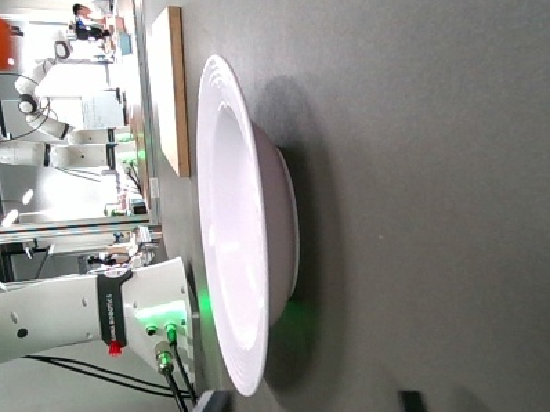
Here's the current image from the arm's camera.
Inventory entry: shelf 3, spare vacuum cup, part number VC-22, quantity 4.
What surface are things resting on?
They are resting on a plain, dark grey tabletop.
distance from camera to the plate located at (x=239, y=228) in inches? Reply in plain English.
Looks like 16.2 inches.
Range to the spot at pixel (x=303, y=285) in inches? Reply in plain English.
Its depth is about 12.4 inches.
Depth reading at the spot at pixel (x=466, y=221) in inches? Reply in plain English.
Approximately 6.1 inches.
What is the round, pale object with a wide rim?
A shallow bowl or deep plate
Find the distance between the spot at pixel (x=257, y=90) and the camera. Report lengths in inches. Reply in plain English.
Roughly 15.0 inches.
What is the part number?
The part number is VC-22.
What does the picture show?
A sideways view of a pale, wide-rimmed dish and a wooden board on a grey table, with white robot arms and a person in the background.
